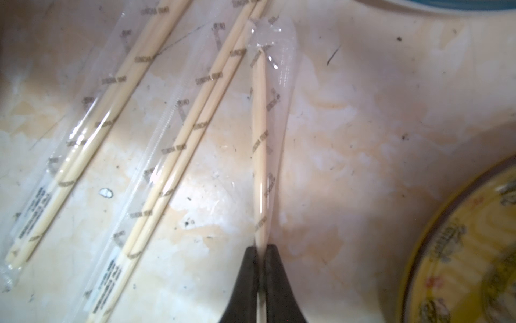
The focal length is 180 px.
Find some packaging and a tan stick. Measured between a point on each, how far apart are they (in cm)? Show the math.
Packaging: pixel (212, 64), depth ≈ 9.5 cm
Tan stick: pixel (135, 65), depth ≈ 9.7 cm
Difference across the image ≈ 4.2 cm
Depth difference = 9.7 - 9.5 = 0.2 cm
Straight-line distance = sqrt(difference across the image^2 + depth difference^2) = sqrt(4.2^2 + 0.2^2) = 4.2 cm
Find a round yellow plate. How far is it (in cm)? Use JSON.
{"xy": [461, 273], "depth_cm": 9.3}
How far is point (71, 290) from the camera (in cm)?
10.8
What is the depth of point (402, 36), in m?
0.09
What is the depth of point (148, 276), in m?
0.10
